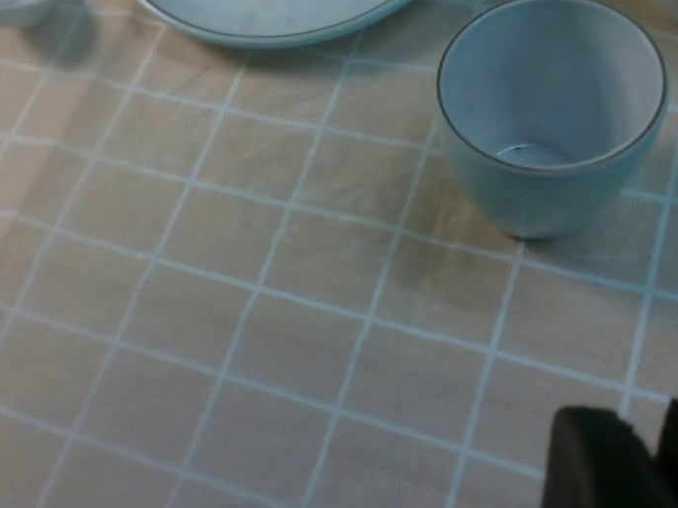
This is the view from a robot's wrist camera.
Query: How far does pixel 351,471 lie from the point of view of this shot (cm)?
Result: 32.2 cm
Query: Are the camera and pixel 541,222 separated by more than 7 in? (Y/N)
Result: Y
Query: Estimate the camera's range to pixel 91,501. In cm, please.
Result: 33.1 cm
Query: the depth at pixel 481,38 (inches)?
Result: 12.3 in
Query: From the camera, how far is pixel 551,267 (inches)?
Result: 13.6 in
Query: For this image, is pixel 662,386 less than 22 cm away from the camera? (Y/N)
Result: N
